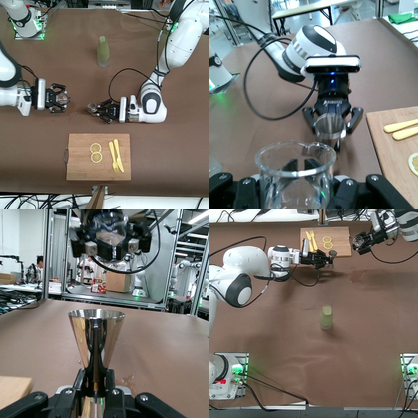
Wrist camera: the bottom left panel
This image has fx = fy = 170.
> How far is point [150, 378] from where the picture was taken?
36.9 centimetres
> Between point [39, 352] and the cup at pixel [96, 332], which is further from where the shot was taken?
point [39, 352]
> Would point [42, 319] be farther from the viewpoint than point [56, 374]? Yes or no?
yes
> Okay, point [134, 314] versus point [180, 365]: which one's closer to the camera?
point [180, 365]
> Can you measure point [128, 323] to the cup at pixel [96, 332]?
72.4 centimetres
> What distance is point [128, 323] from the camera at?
83.6 centimetres
